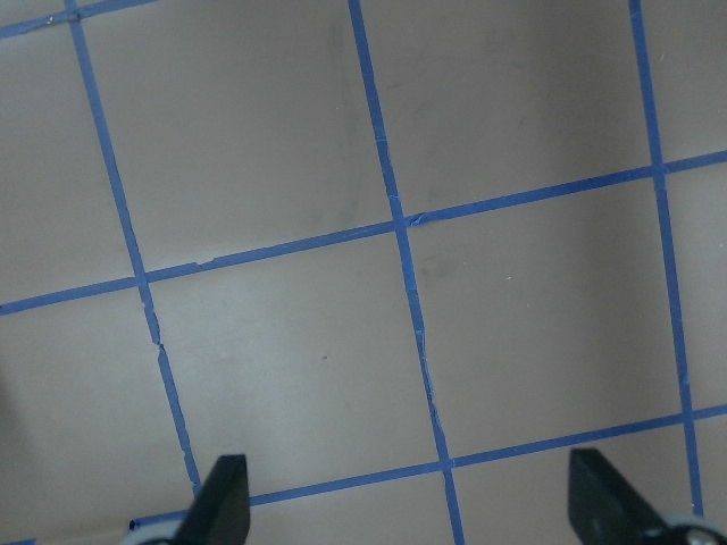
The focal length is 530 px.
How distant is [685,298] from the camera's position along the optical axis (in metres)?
0.487

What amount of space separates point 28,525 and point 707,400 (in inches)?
26.70

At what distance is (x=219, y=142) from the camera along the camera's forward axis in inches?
18.48

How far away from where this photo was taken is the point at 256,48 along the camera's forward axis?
0.457 metres

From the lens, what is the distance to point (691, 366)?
496mm

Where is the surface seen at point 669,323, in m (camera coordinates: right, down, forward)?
(0.283, 0.045, 0.490)

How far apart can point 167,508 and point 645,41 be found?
620mm

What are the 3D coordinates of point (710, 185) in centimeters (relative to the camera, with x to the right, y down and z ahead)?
(30.9, -8.0, 47.1)

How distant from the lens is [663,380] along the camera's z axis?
1.636 ft

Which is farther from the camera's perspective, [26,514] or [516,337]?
[26,514]

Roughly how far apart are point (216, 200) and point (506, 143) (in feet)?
0.866

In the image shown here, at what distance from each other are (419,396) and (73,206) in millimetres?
365

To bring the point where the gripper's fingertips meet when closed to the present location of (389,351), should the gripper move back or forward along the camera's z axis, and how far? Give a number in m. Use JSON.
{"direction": "forward", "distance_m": 0.336}

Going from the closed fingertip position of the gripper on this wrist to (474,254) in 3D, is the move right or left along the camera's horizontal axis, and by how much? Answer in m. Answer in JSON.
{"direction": "right", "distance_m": 0.087}

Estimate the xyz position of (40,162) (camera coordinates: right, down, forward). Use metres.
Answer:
(-0.293, -0.100, 0.473)

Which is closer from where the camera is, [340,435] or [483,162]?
[483,162]

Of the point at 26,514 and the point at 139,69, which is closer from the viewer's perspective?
the point at 139,69

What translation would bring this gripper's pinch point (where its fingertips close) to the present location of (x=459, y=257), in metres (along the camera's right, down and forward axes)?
(0.074, -0.073, 0.322)

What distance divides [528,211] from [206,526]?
1.385ft

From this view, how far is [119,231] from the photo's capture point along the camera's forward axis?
1.581 feet

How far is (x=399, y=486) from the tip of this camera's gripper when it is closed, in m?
0.388

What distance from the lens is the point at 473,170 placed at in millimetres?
471

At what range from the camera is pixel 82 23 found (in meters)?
0.455

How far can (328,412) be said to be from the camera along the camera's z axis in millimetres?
506

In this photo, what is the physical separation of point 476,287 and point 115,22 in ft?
1.296
